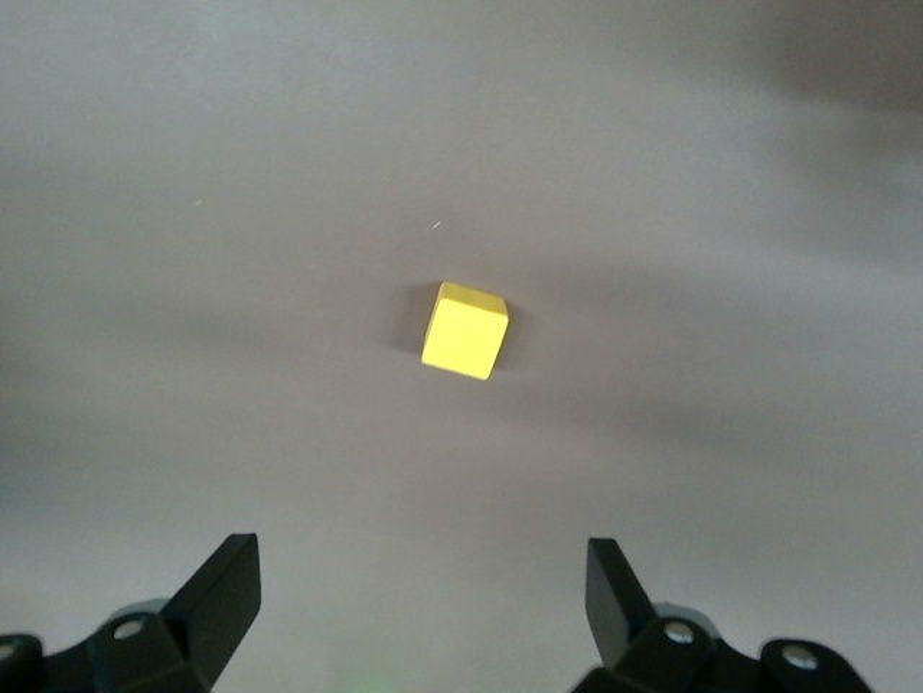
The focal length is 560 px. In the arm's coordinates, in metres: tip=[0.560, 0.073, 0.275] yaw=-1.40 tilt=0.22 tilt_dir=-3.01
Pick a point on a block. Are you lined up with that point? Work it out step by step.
Block: at (466, 329)
Spot straight below the gripper: (448, 325)
Error right in the picture ~ 0.013 m
Error up in the picture ~ -0.003 m
Picture right, in the arm's axes = (cos(yaw), sin(yaw)) = (cos(-1.40), sin(-1.40)) = (0.170, -0.985)
Picture up, in the arm's axes = (-sin(yaw), cos(yaw)) = (0.985, 0.170)
Move = error right * picture right + error up * picture up = 0.013 * (0.170, -0.985) + (-0.003) * (0.985, 0.170) = (-0.001, -0.013) m
Goal = tip + move = (0.560, 0.073) + (-0.001, -0.013) = (0.559, 0.060) m
Distance to move = sqrt((-0.001)**2 + (-0.013)**2) = 0.013 m
Lined up (within 0.02 m)? 0.013 < 0.02, so yes
